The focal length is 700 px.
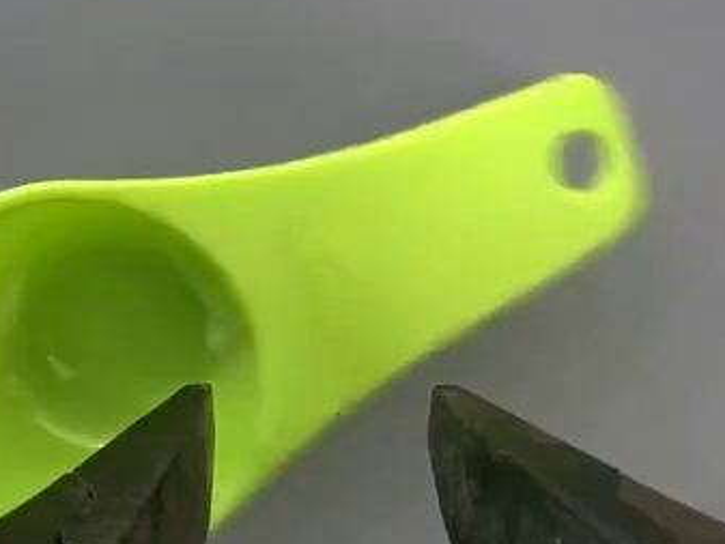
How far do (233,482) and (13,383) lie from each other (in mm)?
49

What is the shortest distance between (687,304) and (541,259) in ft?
0.21

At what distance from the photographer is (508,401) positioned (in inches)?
6.71

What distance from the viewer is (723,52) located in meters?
0.16

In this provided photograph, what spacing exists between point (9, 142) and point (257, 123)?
53 millimetres

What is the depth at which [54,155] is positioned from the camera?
0.14 meters

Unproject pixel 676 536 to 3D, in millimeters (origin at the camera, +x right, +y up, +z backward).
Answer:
(27, -23, -65)

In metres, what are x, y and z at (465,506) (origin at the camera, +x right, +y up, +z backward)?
(0.013, -0.031, -0.093)

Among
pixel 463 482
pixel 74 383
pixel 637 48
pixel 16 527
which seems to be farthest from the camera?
pixel 637 48

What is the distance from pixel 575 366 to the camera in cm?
17.1

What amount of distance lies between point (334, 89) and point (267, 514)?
10.2cm

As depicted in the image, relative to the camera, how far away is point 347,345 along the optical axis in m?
0.11

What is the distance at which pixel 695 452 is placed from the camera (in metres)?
0.18

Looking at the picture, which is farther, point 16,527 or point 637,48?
point 637,48

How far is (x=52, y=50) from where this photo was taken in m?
0.14

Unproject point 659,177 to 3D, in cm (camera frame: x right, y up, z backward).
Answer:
(6.4, 2.1, -16.4)

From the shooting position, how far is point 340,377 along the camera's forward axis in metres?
0.11

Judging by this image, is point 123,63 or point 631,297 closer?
point 123,63

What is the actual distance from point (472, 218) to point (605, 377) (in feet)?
0.24

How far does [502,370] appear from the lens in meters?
0.17

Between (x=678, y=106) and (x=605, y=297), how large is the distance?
0.144ft

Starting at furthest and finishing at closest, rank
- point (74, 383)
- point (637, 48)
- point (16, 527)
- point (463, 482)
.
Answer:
point (637, 48) → point (74, 383) → point (463, 482) → point (16, 527)

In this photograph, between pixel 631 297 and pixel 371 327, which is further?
pixel 631 297
